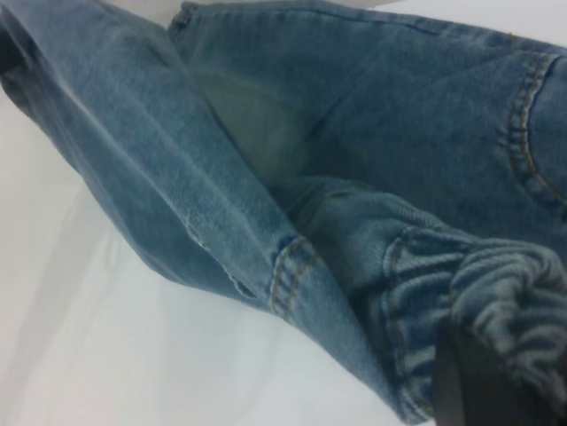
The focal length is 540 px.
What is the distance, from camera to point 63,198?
59.6cm

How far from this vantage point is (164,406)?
396mm

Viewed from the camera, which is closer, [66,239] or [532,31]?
[532,31]

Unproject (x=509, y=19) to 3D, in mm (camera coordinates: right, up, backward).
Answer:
(151, 130, -357)

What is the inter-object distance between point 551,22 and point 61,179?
50.5 cm

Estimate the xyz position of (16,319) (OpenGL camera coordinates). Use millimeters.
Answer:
(-274, -106, -567)

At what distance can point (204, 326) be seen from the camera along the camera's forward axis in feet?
1.31

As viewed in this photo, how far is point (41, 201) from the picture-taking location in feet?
2.05

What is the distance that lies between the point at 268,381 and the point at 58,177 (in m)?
0.39

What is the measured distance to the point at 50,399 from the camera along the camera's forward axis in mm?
482

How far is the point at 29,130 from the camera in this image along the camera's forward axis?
710 millimetres

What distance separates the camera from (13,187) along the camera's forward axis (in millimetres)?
685

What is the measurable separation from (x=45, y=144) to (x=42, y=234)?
0.13 meters

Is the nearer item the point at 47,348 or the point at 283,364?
the point at 283,364

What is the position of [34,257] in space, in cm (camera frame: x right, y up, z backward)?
(-26.5, -4.3, -59.0)

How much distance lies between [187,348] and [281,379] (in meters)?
0.09

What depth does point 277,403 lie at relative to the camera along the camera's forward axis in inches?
13.61

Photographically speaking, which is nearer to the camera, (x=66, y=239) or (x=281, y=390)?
(x=281, y=390)

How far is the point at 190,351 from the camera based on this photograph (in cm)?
40.0

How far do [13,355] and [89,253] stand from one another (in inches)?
5.30

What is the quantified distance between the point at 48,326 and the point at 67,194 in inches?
5.79
